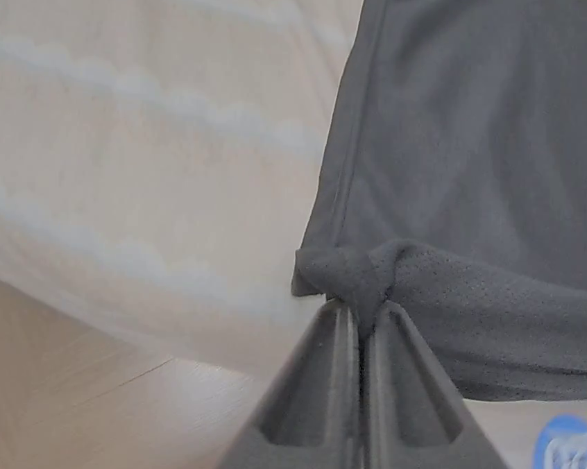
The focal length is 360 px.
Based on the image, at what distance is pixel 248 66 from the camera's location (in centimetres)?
17.9

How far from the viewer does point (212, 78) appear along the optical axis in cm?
17.5

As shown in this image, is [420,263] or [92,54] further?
[92,54]

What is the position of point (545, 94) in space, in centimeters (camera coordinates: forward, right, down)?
(19.0, 16.7, -8.5)

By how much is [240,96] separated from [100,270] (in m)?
0.106

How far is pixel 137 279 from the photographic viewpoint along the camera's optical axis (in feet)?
0.539

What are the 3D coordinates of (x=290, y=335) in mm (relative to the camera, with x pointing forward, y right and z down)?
(166, -2, 45)

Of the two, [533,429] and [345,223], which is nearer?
[345,223]

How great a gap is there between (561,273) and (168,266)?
193 millimetres

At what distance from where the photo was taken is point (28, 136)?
0.161 m

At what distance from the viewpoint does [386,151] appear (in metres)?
0.171

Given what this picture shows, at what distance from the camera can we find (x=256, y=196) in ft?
0.544

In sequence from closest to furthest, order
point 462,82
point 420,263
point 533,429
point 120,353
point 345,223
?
1. point 420,263
2. point 345,223
3. point 462,82
4. point 533,429
5. point 120,353

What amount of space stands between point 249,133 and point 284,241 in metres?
0.054

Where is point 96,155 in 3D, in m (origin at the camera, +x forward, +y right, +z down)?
(0.162, -0.095, -0.032)

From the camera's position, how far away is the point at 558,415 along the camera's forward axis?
0.988 feet

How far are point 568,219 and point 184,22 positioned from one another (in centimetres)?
25.1

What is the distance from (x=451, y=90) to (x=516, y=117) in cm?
4.5

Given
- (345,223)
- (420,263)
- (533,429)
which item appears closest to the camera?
(420,263)

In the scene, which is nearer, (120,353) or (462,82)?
(462,82)

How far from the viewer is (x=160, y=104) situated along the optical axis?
169mm

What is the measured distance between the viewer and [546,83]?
0.194m

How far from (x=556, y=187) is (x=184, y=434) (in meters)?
0.575
